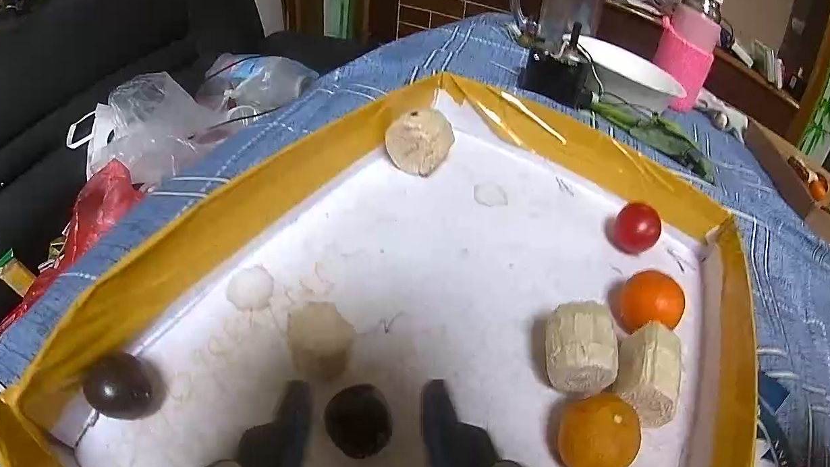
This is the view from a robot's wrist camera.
If a robot that mixes up left and right were told to grab the one on the right in this view, which of the dark round fruit @ (357,420) or the red tomato @ (636,226) would it grab?
the dark round fruit
If a cloth is pulled across the picture starting from the right edge, which gets covered first: the red tomato @ (636,226) or the dark round fruit @ (357,420)?
the red tomato
